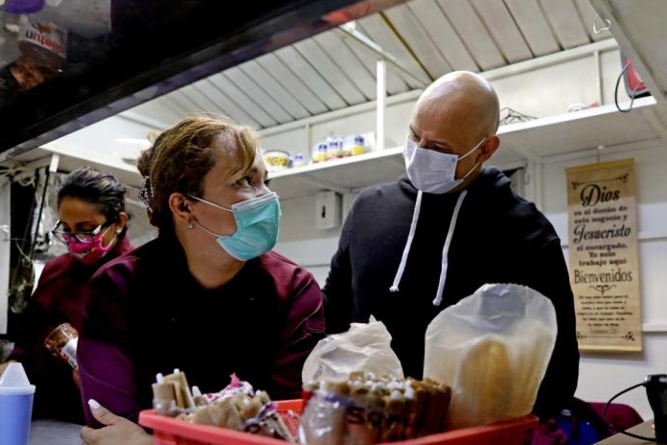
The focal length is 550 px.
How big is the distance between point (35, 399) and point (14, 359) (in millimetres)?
390

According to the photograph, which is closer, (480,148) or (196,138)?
(196,138)

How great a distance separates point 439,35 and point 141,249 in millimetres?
2237

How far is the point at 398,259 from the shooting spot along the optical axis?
1.50 m

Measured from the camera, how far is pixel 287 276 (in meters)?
1.23

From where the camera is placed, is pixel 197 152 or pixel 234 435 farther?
pixel 197 152

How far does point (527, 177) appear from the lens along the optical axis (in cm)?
285

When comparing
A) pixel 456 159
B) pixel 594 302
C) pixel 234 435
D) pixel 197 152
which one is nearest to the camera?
pixel 234 435

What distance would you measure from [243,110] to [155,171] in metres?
2.87

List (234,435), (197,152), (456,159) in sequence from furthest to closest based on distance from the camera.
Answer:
(456,159), (197,152), (234,435)

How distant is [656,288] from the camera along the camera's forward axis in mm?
2449

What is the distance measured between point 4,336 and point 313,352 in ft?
9.90

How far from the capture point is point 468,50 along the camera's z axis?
2.97 meters

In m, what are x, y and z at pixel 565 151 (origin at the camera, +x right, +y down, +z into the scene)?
(1.12, -0.34, 2.70)

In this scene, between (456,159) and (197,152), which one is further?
(456,159)

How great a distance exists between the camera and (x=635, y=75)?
2.17m

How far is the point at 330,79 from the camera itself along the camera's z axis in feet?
11.4

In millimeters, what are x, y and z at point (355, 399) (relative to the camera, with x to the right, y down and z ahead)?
(19, 155, 479)

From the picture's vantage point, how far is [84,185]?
1.92 meters

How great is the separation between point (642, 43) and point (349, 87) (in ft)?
6.43

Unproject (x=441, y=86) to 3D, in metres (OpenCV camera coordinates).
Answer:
(0.28, -0.35, 1.44)

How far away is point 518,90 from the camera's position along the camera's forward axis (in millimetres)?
2934

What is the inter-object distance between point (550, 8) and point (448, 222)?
1668mm
